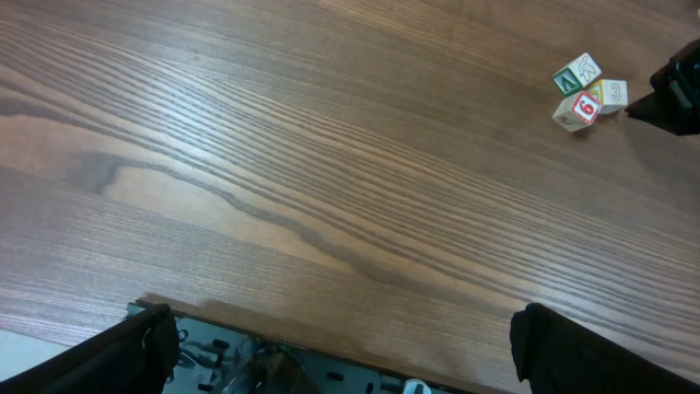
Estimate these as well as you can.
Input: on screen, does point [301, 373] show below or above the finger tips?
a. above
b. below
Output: b
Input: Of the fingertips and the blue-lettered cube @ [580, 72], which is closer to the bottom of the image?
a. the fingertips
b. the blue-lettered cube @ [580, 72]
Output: a
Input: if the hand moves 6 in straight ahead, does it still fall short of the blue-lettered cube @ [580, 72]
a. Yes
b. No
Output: a
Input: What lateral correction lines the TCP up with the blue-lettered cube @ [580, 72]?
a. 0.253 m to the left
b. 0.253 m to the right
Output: b
